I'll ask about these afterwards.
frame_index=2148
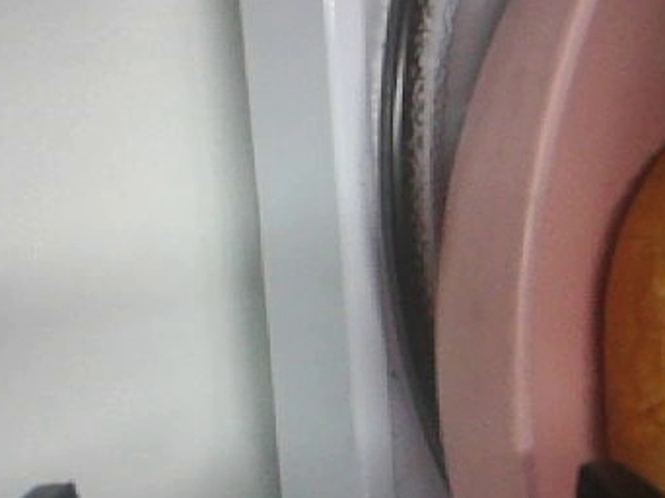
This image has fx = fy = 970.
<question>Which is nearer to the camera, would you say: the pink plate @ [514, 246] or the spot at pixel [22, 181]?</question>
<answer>pink plate @ [514, 246]</answer>
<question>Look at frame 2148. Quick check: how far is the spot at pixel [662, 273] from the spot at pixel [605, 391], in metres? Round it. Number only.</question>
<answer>0.03</answer>
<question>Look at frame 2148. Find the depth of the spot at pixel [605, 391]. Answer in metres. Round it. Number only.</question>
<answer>0.19</answer>
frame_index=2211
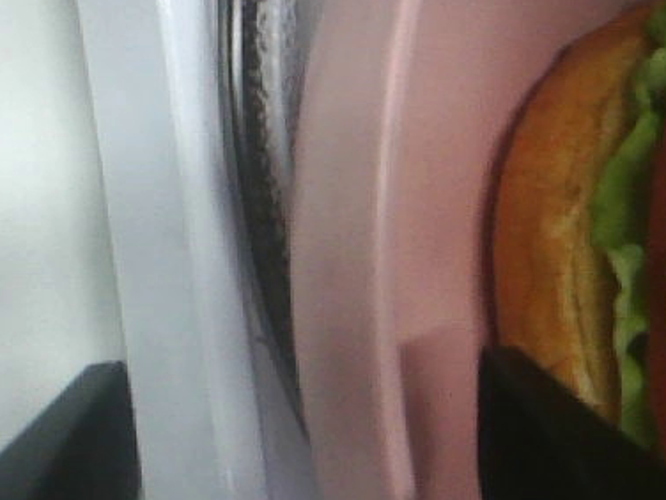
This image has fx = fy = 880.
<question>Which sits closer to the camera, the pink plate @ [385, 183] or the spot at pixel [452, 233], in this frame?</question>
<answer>pink plate @ [385, 183]</answer>
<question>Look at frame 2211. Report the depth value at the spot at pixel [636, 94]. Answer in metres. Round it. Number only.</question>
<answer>0.14</answer>
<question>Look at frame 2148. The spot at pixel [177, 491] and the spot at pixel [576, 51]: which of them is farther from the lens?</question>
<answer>spot at pixel [177, 491]</answer>
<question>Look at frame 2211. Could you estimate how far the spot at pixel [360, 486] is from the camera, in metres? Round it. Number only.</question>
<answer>0.11</answer>
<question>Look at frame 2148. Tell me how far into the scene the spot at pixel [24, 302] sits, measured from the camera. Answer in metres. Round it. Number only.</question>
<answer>0.18</answer>
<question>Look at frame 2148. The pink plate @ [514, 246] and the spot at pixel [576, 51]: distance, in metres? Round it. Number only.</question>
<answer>0.03</answer>
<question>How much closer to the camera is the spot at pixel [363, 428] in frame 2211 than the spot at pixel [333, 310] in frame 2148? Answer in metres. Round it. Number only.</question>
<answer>0.06</answer>
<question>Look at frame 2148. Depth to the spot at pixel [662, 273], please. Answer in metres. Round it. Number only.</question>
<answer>0.18</answer>
